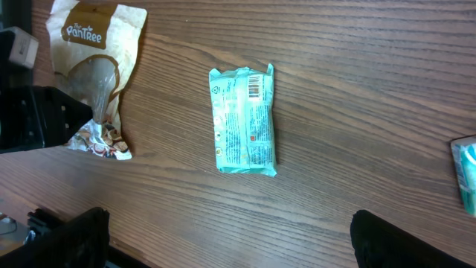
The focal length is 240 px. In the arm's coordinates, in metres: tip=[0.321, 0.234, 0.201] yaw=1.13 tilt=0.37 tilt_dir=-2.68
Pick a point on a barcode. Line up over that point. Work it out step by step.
Barcode: at (253, 80)
Going straight down, the gripper lands at: (286, 128)
Offset right in the picture ≈ -0.036 m
Offset up in the picture ≈ 0.055 m
Picture right, in the arm's axes = (cos(yaw), sin(yaw)) = (cos(1.13), sin(1.13)) = (0.427, 0.904)
Picture up, in the arm's axes = (-sin(yaw), cos(yaw)) = (-0.904, 0.427)
Move = offset right · picture right + offset up · picture up = -0.036 · (0.427, 0.904) + 0.055 · (-0.904, 0.427) = (-0.065, -0.009) m
Target = tip + move = (0.321, 0.234) + (-0.065, -0.009) = (0.256, 0.225) m
Distance to move = √((-0.065)² + (-0.009)²) = 0.066 m
Lined up to begin with (within 0.02 m)? 0.066 ≥ 0.02, so no
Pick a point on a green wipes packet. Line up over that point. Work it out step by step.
Green wipes packet: at (242, 90)
Going straight down, the gripper lands at: (286, 128)
Offset right in the picture ≈ -0.049 m
Offset up in the picture ≈ 0.045 m
Picture right, in the arm's axes = (cos(yaw), sin(yaw)) = (cos(1.13), sin(1.13)) = (0.427, 0.904)
Picture up, in the arm's axes = (-sin(yaw), cos(yaw)) = (-0.904, 0.427)
Move = offset right · picture right + offset up · picture up = -0.049 · (0.427, 0.904) + 0.045 · (-0.904, 0.427) = (-0.062, -0.025) m
Target = tip + move = (0.321, 0.234) + (-0.062, -0.025) = (0.259, 0.209) m
Distance to move = √((-0.062)² + (-0.025)²) = 0.067 m
Lined up to begin with (within 0.02 m)? 0.067 ≥ 0.02, so no
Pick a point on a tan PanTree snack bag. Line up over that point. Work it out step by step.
Tan PanTree snack bag: at (93, 30)
Going straight down, the gripper lands at: (286, 128)
Offset right in the picture ≈ -0.253 m
Offset up in the picture ≈ 0.122 m
Picture right, in the arm's axes = (cos(yaw), sin(yaw)) = (cos(1.13), sin(1.13)) = (0.427, 0.904)
Picture up, in the arm's axes = (-sin(yaw), cos(yaw)) = (-0.904, 0.427)
Move = offset right · picture right + offset up · picture up = -0.253 · (0.427, 0.904) + 0.122 · (-0.904, 0.427) = (-0.218, -0.177) m
Target = tip + move = (0.321, 0.234) + (-0.218, -0.177) = (0.103, 0.057) m
Distance to move = √((-0.218)² + (-0.177)²) = 0.281 m
Lined up to begin with (within 0.02 m)? 0.281 ≥ 0.02, so no
